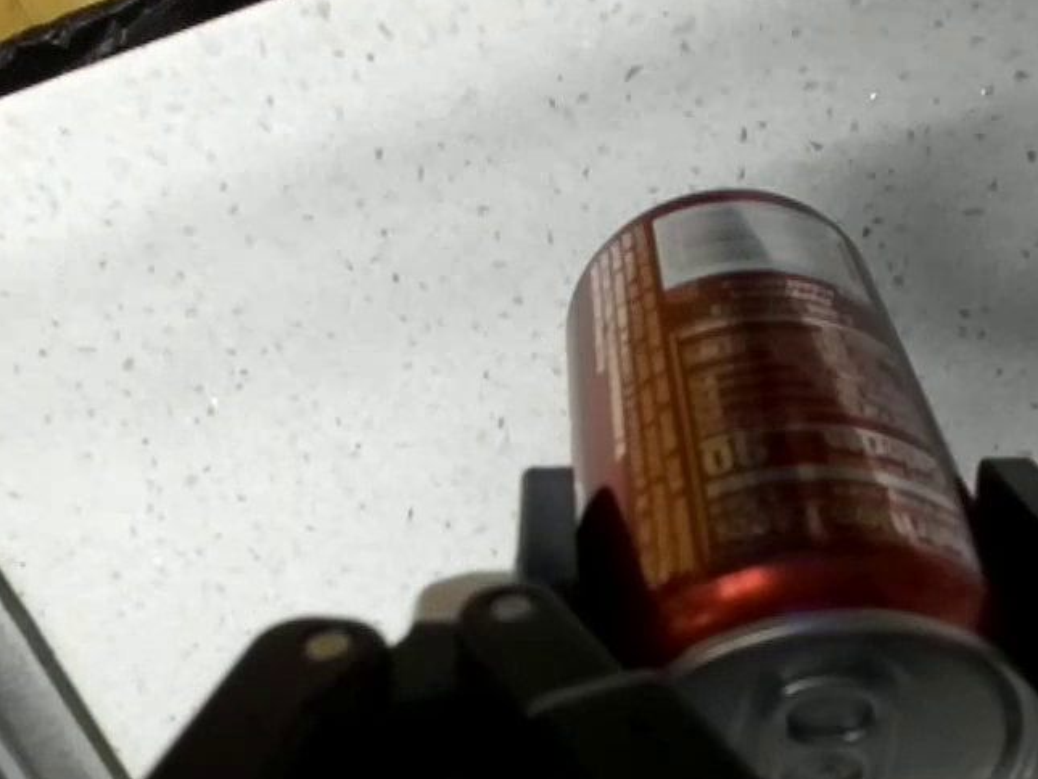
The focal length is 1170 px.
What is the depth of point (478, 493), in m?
0.321
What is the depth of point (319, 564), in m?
0.339
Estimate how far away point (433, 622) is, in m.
0.127
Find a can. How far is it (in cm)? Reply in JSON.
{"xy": [765, 459], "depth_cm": 14.3}
